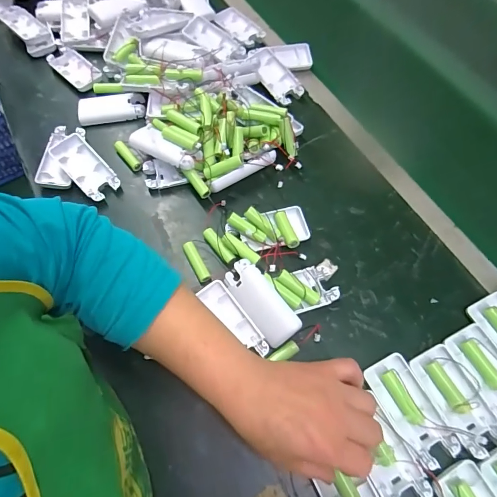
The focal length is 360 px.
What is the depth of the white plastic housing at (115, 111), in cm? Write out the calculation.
Endpoints: (77, 113), (145, 104)
Actual span ≈ 9.8 cm
Span in the image = sqrt((145 - 77)^2 + (113 - 104)^2) = 69 px
Distance = focal length * actual span / span in the image = 360 * 9.8 / 69 = 51.1 cm
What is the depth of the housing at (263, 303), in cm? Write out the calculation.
Endpoints: (234, 263), (292, 336)
Actual span ≈ 9.9 cm
Span in the image = sqrt((292 - 234)^2 + (336 - 263)^2) = 93 px
Distance = focal length * actual span / span in the image = 360 * 9.9 / 93 = 38.3 cm
